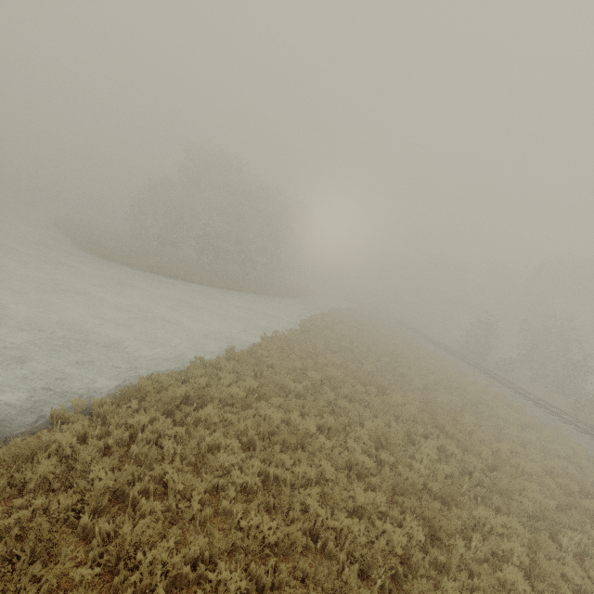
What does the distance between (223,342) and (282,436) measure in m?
8.96

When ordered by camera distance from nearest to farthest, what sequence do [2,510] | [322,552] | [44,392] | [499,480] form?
[2,510]
[322,552]
[44,392]
[499,480]

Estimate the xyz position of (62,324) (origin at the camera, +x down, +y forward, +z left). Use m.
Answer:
(1.15, 12.47, 9.84)

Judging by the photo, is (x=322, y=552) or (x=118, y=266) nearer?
(x=322, y=552)

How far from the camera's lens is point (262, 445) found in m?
7.78

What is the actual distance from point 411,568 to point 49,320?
586 inches

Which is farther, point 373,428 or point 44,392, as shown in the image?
point 373,428

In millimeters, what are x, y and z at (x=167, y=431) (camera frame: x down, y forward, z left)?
(3147, 6969, 3038)

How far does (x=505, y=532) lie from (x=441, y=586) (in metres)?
2.85

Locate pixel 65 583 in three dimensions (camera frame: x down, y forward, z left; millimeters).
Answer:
(3860, 4004, 3122)

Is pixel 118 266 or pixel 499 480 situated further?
pixel 118 266

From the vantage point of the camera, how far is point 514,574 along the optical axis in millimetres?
5660

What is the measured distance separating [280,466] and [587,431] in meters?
19.3

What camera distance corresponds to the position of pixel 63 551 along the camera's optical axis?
167 inches

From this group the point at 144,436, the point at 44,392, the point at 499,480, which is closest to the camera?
the point at 144,436

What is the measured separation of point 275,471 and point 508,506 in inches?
256

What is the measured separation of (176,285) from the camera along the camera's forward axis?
87.9 feet

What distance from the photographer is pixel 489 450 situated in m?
11.2

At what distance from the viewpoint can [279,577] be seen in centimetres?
469

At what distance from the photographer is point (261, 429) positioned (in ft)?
25.7

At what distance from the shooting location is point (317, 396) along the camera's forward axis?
1154 centimetres
